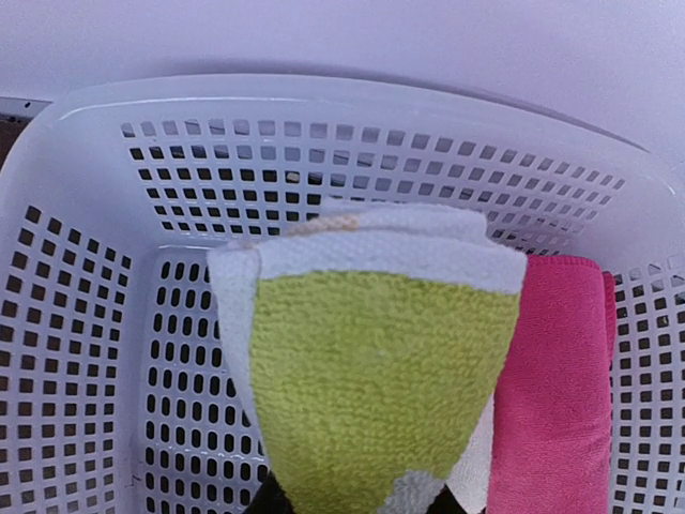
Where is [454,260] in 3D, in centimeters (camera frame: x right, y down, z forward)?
(1.8, 0.1, 6.1)

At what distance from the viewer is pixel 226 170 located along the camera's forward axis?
0.155 meters

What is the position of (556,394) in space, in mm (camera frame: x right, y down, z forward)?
(96, 65, 141)

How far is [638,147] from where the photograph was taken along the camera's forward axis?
15.6cm

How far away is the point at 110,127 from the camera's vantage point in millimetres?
127

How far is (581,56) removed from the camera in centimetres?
12.5

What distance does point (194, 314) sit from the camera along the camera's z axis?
0.625 feet

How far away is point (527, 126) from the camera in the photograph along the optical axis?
0.134 m

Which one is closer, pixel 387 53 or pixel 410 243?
pixel 410 243

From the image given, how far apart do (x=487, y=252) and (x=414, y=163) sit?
0.096m

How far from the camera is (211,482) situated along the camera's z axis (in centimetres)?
16.3

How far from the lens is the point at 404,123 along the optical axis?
13.4 centimetres

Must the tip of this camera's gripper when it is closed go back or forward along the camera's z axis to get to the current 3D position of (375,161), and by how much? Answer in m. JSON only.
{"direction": "forward", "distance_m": 0.059}

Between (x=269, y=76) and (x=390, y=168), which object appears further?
(x=390, y=168)

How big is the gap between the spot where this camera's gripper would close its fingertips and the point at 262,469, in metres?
0.112

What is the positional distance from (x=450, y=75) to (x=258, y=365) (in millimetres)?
163

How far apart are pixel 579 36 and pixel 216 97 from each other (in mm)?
155

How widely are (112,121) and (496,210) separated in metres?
0.187

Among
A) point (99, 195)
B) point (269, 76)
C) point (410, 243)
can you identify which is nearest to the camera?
point (410, 243)

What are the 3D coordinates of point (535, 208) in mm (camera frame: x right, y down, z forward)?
(100, -25, 174)

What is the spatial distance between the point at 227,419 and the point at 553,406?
0.548 feet

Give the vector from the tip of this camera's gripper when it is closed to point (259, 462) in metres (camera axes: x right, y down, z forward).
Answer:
(-0.049, 0.057, 0.079)

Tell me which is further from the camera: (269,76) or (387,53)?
(387,53)

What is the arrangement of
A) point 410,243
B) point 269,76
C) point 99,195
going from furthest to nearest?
point 99,195 > point 269,76 > point 410,243

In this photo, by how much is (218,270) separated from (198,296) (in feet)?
0.462

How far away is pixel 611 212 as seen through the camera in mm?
171

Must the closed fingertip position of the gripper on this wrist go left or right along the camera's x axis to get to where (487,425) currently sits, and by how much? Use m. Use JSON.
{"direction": "right", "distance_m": 0.058}
